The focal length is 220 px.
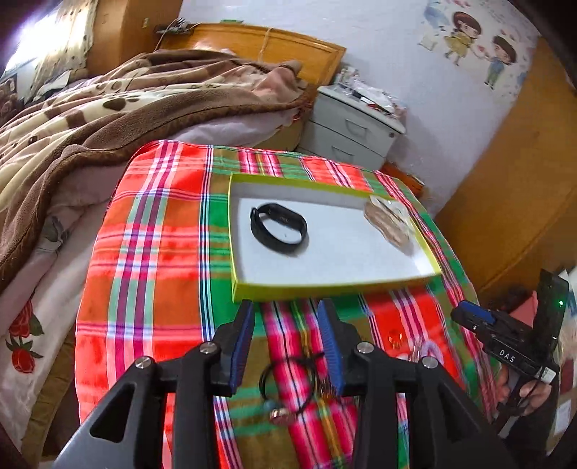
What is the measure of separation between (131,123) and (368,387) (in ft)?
1.661

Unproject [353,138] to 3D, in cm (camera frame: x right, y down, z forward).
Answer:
(29.0, -46.5, 83.0)

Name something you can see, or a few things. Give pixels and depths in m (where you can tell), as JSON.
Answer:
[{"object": "plaid cloth", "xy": [154, 253], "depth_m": 0.187}, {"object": "shallow tray", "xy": [335, 280]}, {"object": "black band", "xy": [278, 226]}]

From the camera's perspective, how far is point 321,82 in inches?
38.03

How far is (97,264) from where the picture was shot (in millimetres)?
156

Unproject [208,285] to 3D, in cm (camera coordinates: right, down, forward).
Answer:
(-6.8, 3.3, 18.7)

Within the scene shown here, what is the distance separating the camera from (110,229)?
0.602ft

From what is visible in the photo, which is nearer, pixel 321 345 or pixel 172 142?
pixel 321 345

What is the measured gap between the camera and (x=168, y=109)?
1.208 feet

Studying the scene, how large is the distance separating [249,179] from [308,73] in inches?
45.25

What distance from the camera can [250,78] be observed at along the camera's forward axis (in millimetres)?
771

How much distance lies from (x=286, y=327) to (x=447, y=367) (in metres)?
0.227

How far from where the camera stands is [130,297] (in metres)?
0.153

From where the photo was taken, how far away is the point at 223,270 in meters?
0.202

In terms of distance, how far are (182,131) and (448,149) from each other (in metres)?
1.422

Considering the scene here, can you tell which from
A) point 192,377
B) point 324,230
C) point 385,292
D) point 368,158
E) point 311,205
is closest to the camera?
point 192,377

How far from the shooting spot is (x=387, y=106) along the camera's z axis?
80.9cm

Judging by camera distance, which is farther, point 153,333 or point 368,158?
point 368,158
